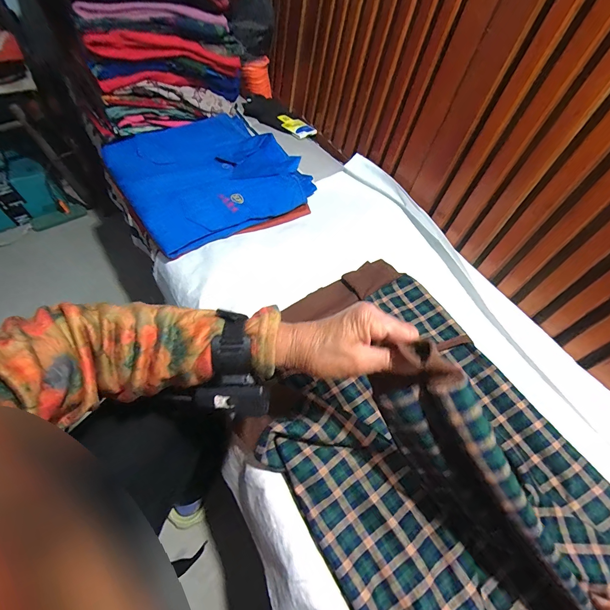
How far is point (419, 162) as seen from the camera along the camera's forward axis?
2.049ft

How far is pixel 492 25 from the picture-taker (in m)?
0.459

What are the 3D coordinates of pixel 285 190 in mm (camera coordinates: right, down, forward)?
(-39, -231, 661)

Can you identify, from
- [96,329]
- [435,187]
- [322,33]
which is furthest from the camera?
[322,33]

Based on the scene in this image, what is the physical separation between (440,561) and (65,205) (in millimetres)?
1408

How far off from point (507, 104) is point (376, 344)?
0.433m

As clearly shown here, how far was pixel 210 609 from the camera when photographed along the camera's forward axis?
0.633 meters

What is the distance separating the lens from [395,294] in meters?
0.563

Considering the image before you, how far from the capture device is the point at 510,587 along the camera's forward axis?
356mm

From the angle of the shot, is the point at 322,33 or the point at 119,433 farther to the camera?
the point at 322,33

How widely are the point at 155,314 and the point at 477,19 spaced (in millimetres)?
597

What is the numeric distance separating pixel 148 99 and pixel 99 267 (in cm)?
72.6

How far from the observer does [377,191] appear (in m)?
0.728

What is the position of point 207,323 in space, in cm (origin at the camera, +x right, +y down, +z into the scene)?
(-9.1, 1.7, 30.5)

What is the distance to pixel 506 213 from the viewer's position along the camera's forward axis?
1.718 feet

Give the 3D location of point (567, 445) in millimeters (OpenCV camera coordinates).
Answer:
(341, 183, 424)

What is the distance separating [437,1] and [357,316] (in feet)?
1.828

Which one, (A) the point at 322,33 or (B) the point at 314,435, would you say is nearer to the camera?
(B) the point at 314,435

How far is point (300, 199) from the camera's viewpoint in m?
0.659

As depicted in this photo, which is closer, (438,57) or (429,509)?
(429,509)

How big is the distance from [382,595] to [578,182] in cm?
55.5

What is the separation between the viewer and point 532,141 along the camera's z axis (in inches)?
18.22

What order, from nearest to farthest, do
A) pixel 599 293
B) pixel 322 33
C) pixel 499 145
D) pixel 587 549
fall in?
pixel 587 549 → pixel 599 293 → pixel 499 145 → pixel 322 33
